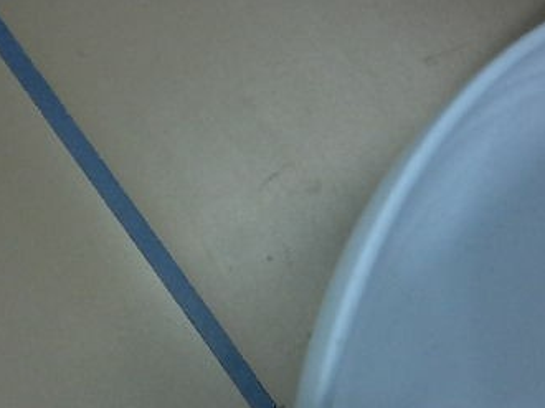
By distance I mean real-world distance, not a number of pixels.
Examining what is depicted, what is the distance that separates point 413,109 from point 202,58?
8.1 cm

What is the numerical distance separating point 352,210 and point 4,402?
0.185 m

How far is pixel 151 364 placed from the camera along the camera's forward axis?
320mm

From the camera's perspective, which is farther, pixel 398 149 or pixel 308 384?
pixel 398 149

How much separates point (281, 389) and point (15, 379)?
0.402 feet

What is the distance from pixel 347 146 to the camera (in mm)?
281

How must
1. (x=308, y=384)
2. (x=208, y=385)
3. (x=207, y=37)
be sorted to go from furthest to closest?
(x=208, y=385) → (x=207, y=37) → (x=308, y=384)

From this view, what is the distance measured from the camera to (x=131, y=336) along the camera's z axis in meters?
0.319

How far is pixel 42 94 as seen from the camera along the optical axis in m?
0.306

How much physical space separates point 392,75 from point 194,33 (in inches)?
2.98

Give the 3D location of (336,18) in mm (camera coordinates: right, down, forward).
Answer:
(23, -66, 272)

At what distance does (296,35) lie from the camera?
27.7 centimetres

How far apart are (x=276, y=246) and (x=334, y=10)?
91 millimetres

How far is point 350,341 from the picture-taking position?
0.200 m

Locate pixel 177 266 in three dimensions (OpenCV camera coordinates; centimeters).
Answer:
(-3.8, 2.5, 30.8)

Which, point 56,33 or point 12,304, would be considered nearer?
point 56,33

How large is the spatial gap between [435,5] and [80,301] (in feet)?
0.607

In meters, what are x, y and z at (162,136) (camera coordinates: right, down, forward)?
(-0.043, -0.027, 0.298)

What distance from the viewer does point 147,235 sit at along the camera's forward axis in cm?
30.8

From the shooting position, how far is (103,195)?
0.309 m

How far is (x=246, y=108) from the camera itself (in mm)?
287

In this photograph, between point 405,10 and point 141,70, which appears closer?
point 405,10

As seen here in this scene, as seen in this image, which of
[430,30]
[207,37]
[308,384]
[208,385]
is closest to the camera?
[308,384]
